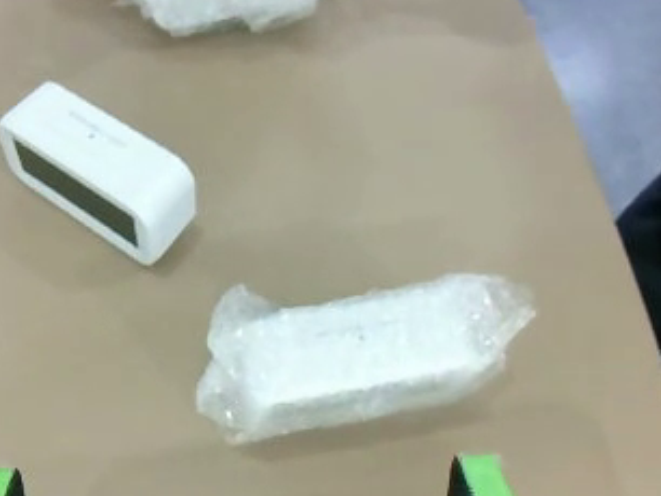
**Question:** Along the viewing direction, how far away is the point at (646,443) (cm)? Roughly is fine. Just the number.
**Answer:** 50

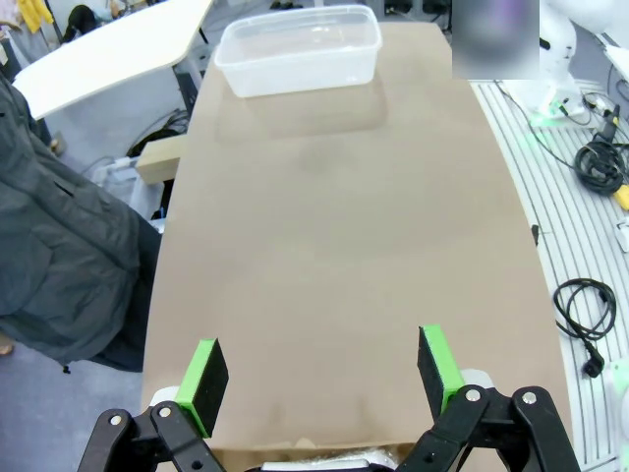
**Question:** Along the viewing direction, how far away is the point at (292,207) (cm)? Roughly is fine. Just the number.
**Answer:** 56

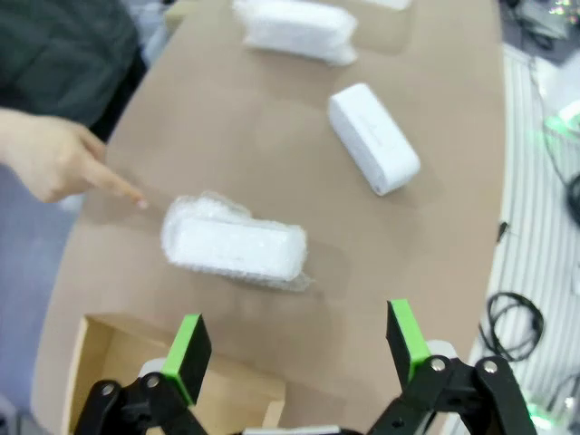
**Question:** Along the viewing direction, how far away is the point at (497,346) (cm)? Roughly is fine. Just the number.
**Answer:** 48

